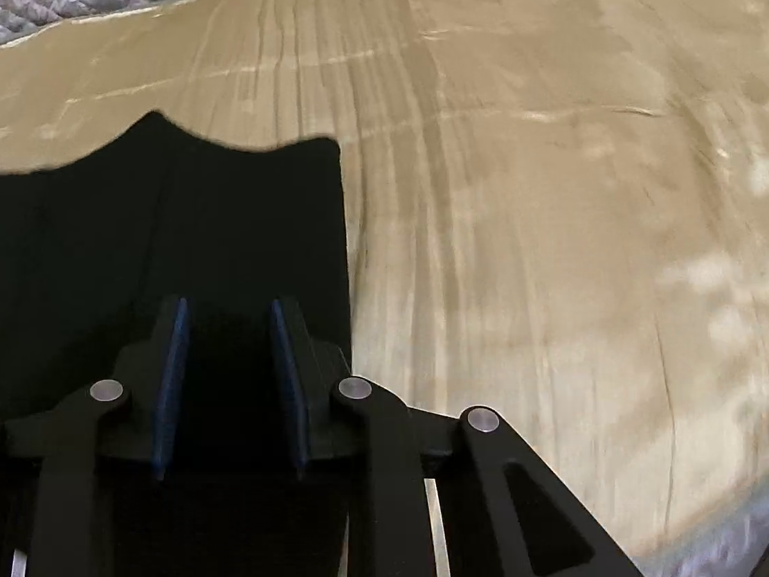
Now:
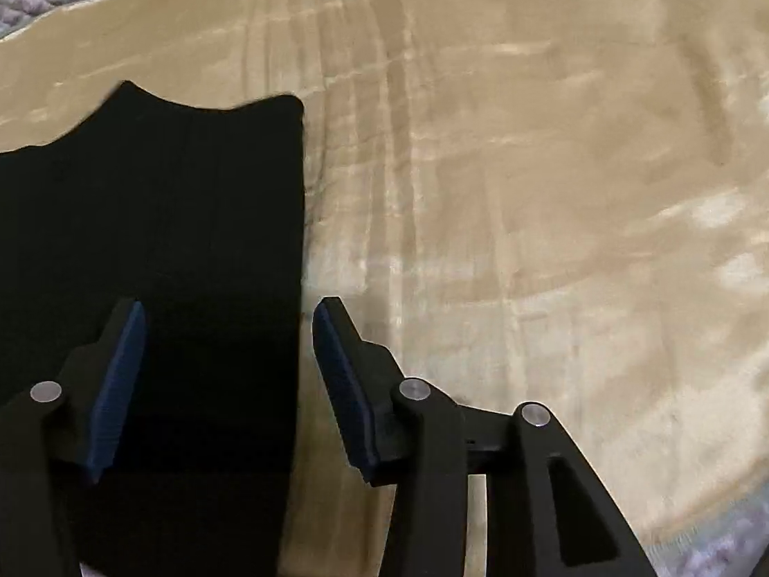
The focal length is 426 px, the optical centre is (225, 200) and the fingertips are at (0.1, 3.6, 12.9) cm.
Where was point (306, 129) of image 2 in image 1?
[343, 178]
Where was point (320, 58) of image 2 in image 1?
[353, 108]
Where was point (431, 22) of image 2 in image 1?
[461, 82]
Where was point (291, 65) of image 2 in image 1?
[325, 112]
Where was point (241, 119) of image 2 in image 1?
[278, 160]
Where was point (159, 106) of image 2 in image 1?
[188, 139]
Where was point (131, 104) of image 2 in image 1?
[158, 133]
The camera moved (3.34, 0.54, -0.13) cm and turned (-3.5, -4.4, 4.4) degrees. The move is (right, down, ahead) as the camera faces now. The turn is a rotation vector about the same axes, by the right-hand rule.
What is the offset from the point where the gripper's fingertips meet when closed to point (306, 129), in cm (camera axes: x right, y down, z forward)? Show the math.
Match in image 1: (343, 178)
Lens distortion: small
Corrected for the turn = (343, 178) rotated by (3.5, 4.4, -4.4) degrees = (377, 140)
Parallax in x = 377 − 306 = 71 px
Pixels from centre = 377 − 225 = 152 px
Depth = (focal length × move right − pixels from centre × move ahead) ÷ parallax = (426 × 3.34 − 152 × (-0.13)) ÷ 71 = (1422.84 − (-19.76)) ÷ 71 = 1442.6 ÷ 71 = 20.3 cm
Right of the camera = (x − centre x) × depth ÷ focal length = (306 − 225) × 20.3 ÷ 426 = 3.9 cm
Down from the camera = (y − centre y) × depth ÷ focal length = (129 − 200) × 20.3 ÷ 426 = -3.4 cm
Offset = (right, down, depth) − fingertips = (3.9, -3.4, 20.3) − (0.1, 3.6, 12.9) = (3.8, -7.0, 7.4) cm
Is that point where the fingertips would close? no
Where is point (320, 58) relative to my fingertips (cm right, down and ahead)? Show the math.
Match in image 1: (353, 108)
Lens distortion: small
Corrected for the turn = (353, 108) rotated by (3.5, 4.4, -4.4) degrees = (383, 66)
Parallax in x = 383 − 320 = 63 px
Pixels from centre = 383 − 225 = 158 px
Depth = (focal length × move right − pixels from centre × move ahead) ÷ parallax = (426 × 3.34 − 158 × (-0.13)) ÷ 63 = (1422.84 − (-20.54)) ÷ 63 = 1443.38 ÷ 63 = 22.9 cm
Right of the camera ≈ 5.4 cm
Down from the camera ≈ -8.1 cm
Offset = (right, down, depth) − fingertips = (5.4, -8.1, 22.9) − (0.1, 3.6, 12.9) = (5.3, -11.7, 10.0) cm
Is that point where the fingertips would close? no
